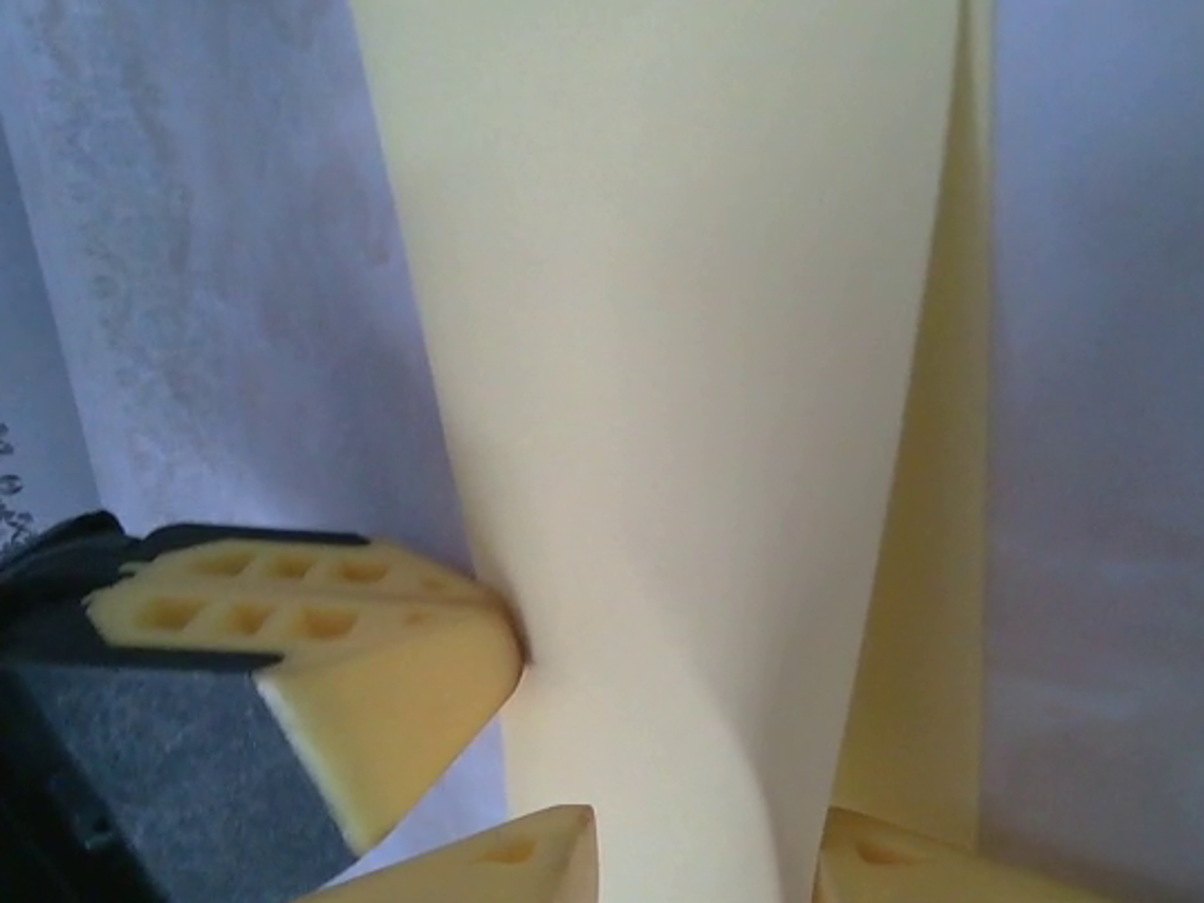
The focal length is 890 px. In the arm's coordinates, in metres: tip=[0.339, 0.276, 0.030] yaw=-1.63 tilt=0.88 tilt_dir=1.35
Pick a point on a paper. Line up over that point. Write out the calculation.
Paper: pixel (673, 375)
Spot straight below the gripper: (819, 781)
Offset right in the image ~ -0.025 m
Offset up in the image ~ 0.046 m
Image right, in the arm's axes = (cos(yaw), sin(yaw)) = (cos(-1.63), sin(-1.63)) = (-0.059, -0.998)
Image up, in the arm's axes = (-sin(yaw), cos(yaw)) = (0.998, -0.059)
Move = offset right * image right + offset up * image up = -0.025 * (-0.059, -0.998) + 0.046 * (0.998, -0.059) = (0.047, 0.022) m
New position = tip + move = (0.339, 0.276) + (0.047, 0.022) = (0.386, 0.298) m
Length of the move = sqrt(0.047**2 + 0.022**2) = 0.052 m
Already lined up (within 0.02 m)? 0.052 >= 0.02, so no
